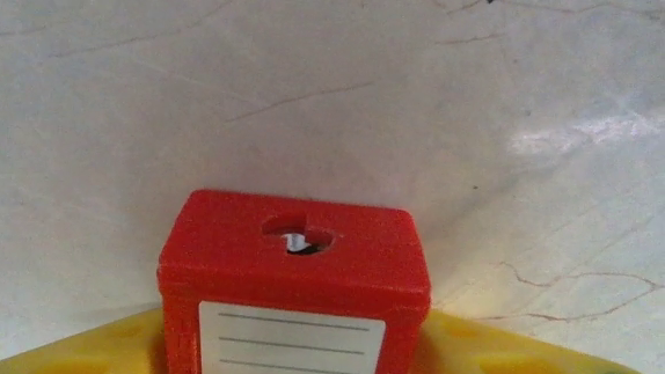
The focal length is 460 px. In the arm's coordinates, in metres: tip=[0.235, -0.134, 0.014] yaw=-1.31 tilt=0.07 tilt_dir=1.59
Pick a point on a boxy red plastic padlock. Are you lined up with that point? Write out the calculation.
Boxy red plastic padlock: pixel (294, 250)
Spot straight below the gripper: (291, 331)
Offset right in the picture ≈ 0.001 m
Offset up in the picture ≈ 0.029 m
Picture right, in the arm's axes = (cos(yaw), sin(yaw)) = (cos(-1.31), sin(-1.31)) = (0.258, -0.966)
Picture up, in the arm's axes = (-sin(yaw), cos(yaw)) = (0.966, 0.258)
Move = offset right · picture right + offset up · picture up = 0.001 · (0.258, -0.966) + 0.029 · (0.966, 0.258) = (0.028, 0.007) m
Goal = tip + move = (0.235, -0.134) + (0.028, 0.007) = (0.263, -0.127) m
Length of the move = √(0.028² + 0.007²) = 0.029 m
Lined up (within 0.02 m)? 0.029 ≥ 0.02, so no
